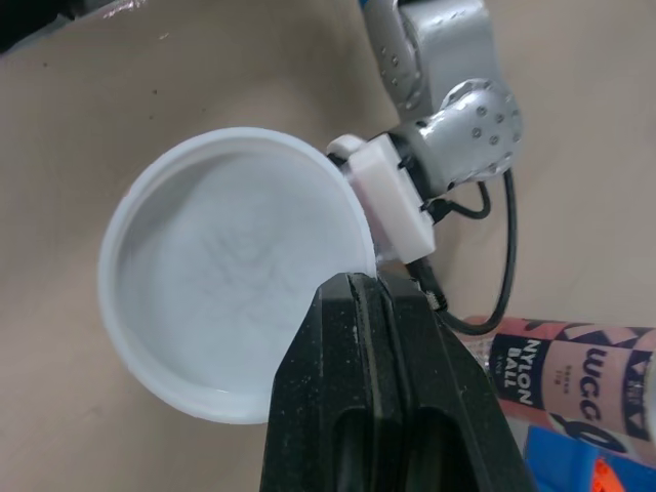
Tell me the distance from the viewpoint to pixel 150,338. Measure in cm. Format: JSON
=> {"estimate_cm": 10.0}
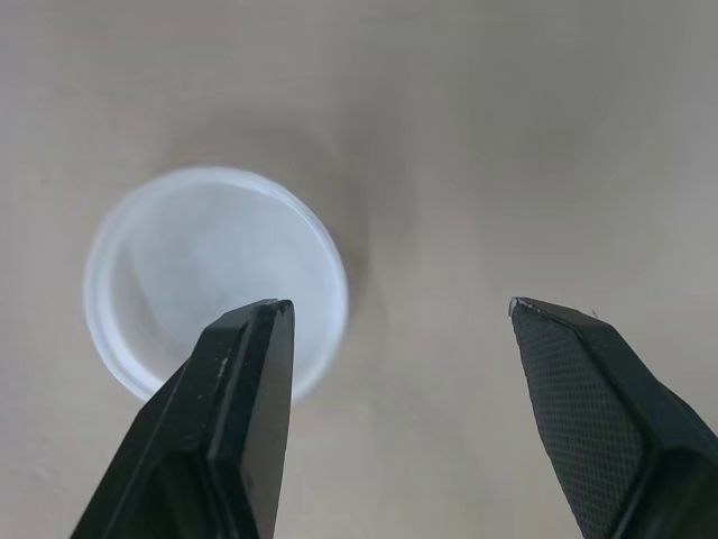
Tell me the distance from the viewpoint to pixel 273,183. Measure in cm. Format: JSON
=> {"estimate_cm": 12.7}
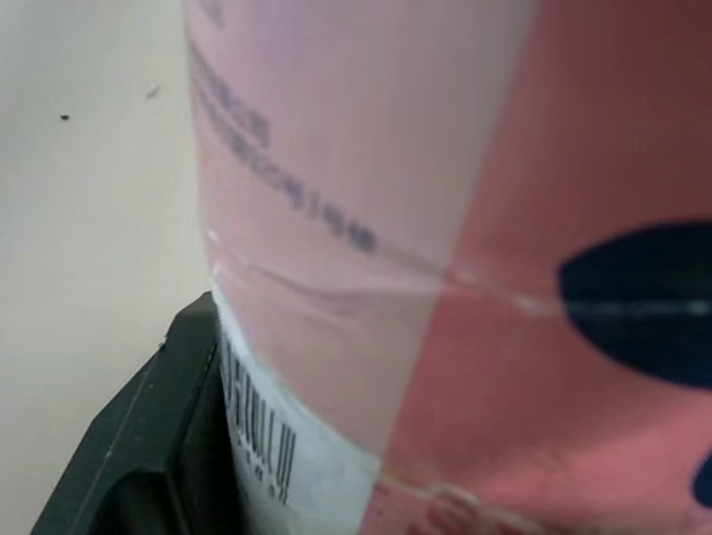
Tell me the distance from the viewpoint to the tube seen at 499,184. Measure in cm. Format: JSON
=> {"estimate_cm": 5.6}
